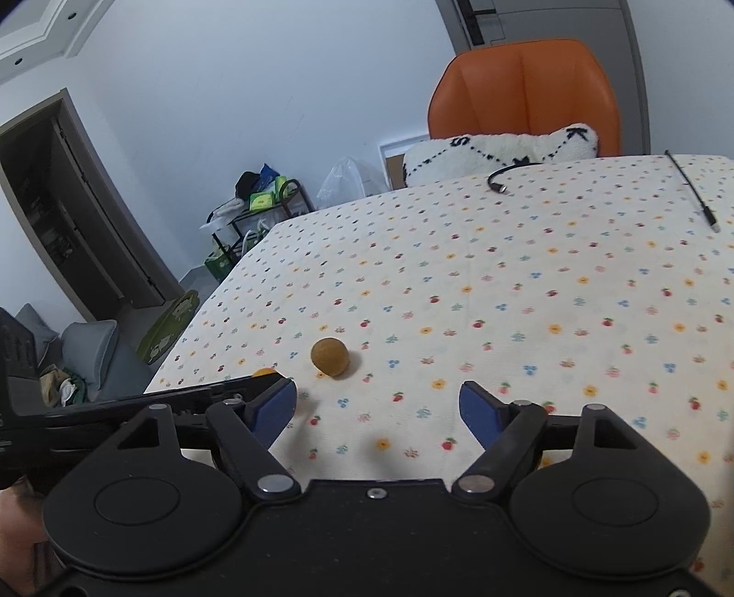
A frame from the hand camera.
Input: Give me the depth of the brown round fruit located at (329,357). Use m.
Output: 0.226 m
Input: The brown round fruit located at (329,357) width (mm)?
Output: 25 mm
